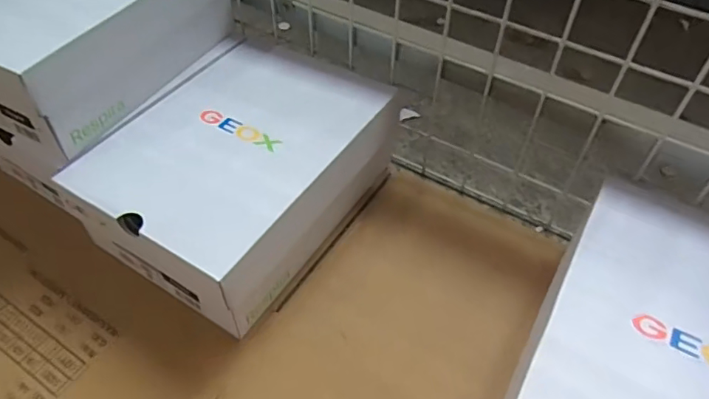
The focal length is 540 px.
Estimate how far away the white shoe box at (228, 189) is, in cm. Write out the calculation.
Endpoints: (315, 58), (140, 274)
Real span ≈ 32.4 cm
Span in pixels = √((315 - 140)² + (274 - 58)²) = 278 px
Depth = focal length × real span / span in pixels = 540 × 32.4 / 278 = 62.9 cm
